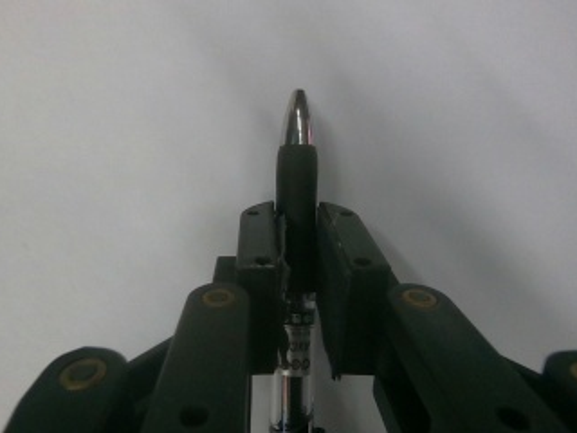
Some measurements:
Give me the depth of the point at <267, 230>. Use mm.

87

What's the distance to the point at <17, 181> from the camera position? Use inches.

4.4

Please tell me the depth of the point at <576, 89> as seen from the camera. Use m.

0.133

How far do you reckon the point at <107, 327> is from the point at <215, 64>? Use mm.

87

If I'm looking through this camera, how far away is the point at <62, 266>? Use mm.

112

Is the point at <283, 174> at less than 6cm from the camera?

No.

